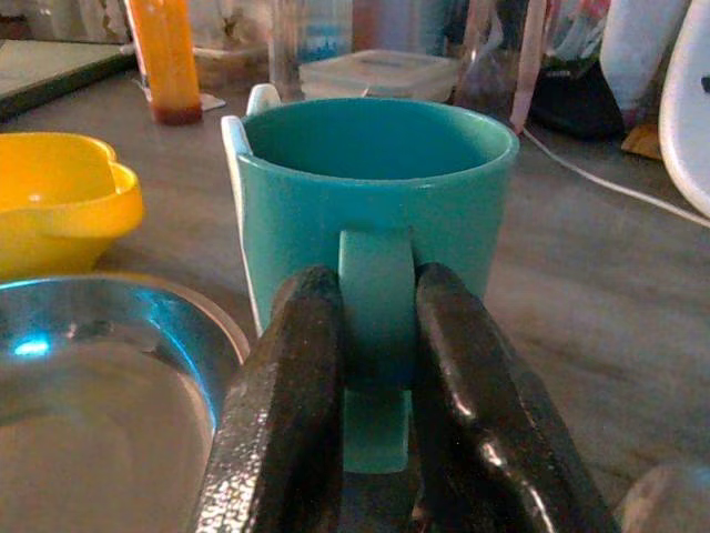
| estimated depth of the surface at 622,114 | 42.7 cm |
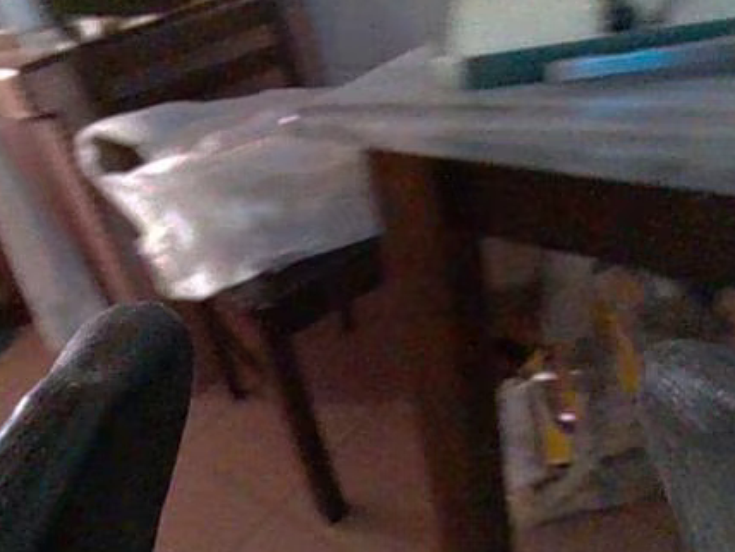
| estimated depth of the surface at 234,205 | 85.4 cm |
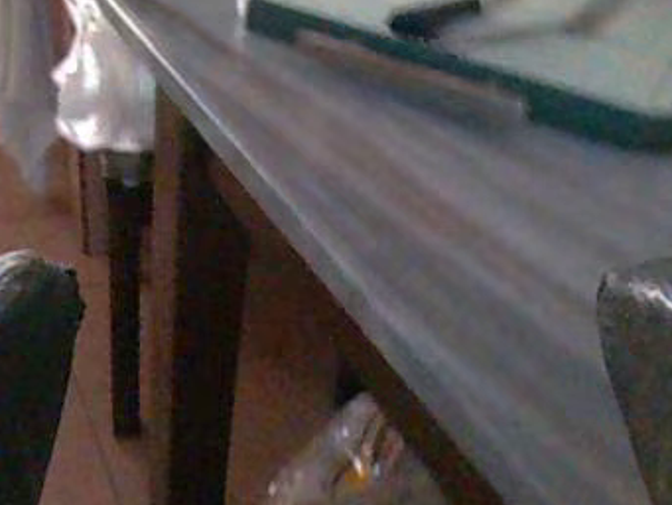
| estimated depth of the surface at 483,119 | 40.8 cm |
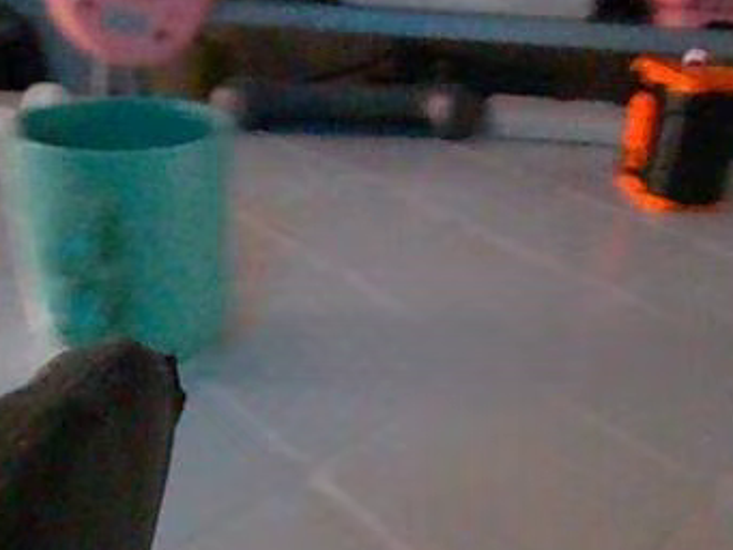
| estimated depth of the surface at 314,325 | 38.5 cm |
